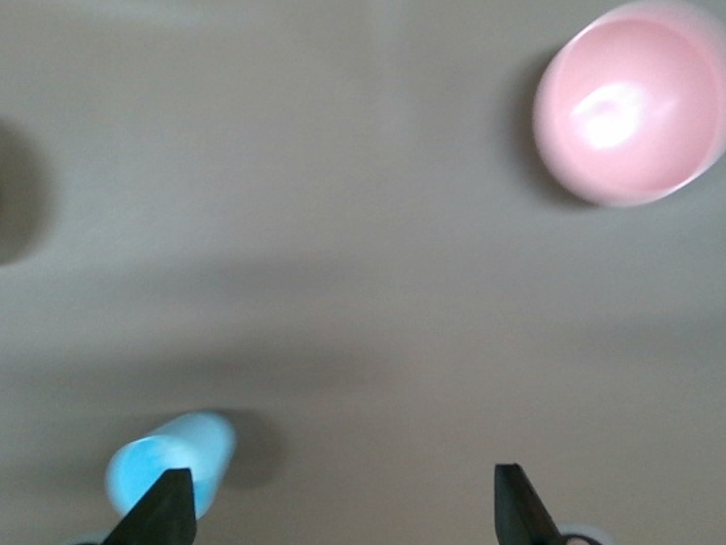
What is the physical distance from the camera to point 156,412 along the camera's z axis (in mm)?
476

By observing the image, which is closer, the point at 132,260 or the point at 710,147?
the point at 710,147

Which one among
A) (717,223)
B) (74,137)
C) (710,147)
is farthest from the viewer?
(74,137)

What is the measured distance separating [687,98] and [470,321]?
24.1cm

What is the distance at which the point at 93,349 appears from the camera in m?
0.475

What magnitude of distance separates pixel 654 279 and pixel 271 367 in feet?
1.124

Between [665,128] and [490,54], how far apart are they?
151mm

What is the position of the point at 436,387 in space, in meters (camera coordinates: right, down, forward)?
(0.066, 0.103, 0.453)

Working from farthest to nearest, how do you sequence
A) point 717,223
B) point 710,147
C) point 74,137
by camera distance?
point 74,137 → point 717,223 → point 710,147

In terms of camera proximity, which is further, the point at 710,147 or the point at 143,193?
the point at 143,193

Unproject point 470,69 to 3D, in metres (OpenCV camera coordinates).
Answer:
(0.088, -0.166, 0.419)

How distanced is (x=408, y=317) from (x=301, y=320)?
0.095 meters

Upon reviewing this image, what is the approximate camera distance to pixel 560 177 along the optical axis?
1.368ft

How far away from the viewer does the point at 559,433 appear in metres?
0.446

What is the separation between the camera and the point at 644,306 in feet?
1.400

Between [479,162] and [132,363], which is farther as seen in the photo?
[132,363]

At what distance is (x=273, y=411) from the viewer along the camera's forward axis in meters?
0.469

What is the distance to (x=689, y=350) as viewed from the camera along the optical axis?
427 millimetres

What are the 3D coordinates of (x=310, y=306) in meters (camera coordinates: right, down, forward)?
(-0.046, 0.031, 0.455)

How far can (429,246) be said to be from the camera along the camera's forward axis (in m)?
0.439

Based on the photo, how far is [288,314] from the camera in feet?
1.502

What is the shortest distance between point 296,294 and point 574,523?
0.329m

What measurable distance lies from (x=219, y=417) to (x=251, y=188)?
8.35 inches
